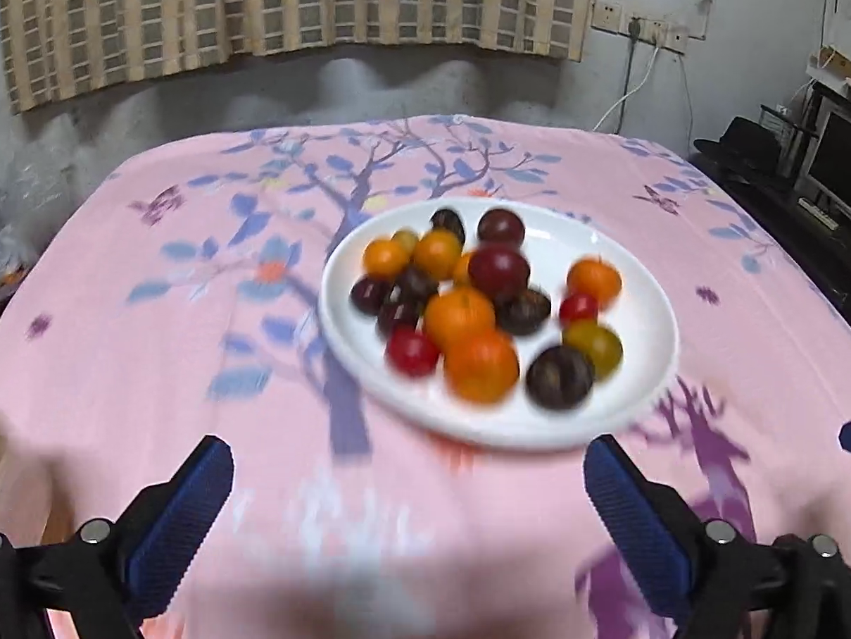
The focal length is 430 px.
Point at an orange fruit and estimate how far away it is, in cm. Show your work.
Location: (481, 363)
Opposite edges: (444, 377), (518, 360)
Apparent span = sqrt((518 - 444)^2 + (377 - 360)^2) = 76 px
Actual span ≈ 4.1 cm
Depth = focal length * actual span / apparent span = 430 * 4.1 / 76 = 23.2 cm
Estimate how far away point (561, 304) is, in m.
0.292
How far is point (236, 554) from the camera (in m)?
0.177
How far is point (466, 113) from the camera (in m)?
0.984
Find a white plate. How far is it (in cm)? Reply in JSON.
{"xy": [642, 316], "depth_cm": 29.2}
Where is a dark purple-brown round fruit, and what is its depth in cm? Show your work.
Location: (501, 227)
Opposite edges: (478, 223), (524, 230)
Apparent span = sqrt((524 - 478)^2 + (230 - 223)^2) = 47 px
Actual span ≈ 3.9 cm
Depth = focal length * actual span / apparent span = 430 * 3.9 / 47 = 35.7 cm
